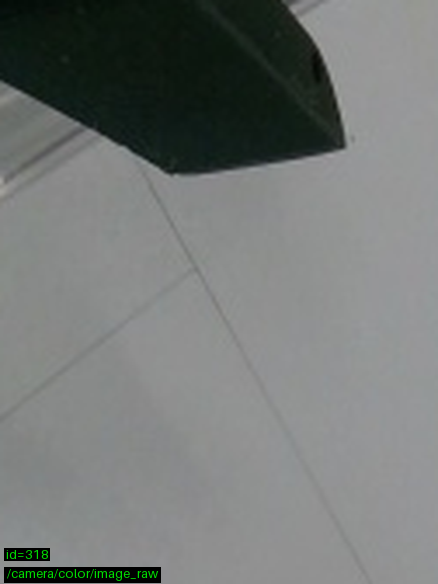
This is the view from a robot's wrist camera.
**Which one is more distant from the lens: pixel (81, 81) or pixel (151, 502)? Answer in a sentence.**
Pixel (151, 502) is more distant.

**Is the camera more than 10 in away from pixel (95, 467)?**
No.

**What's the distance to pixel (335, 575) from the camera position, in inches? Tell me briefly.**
Maybe 9 in.

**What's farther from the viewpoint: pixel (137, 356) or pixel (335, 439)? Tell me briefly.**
Pixel (335, 439), I'd say.

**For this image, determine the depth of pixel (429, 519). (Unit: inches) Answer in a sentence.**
I'd say 10 in.

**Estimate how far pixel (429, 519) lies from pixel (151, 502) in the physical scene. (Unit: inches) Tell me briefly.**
~4 in

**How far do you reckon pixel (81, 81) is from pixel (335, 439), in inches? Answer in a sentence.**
It's about 7 in.

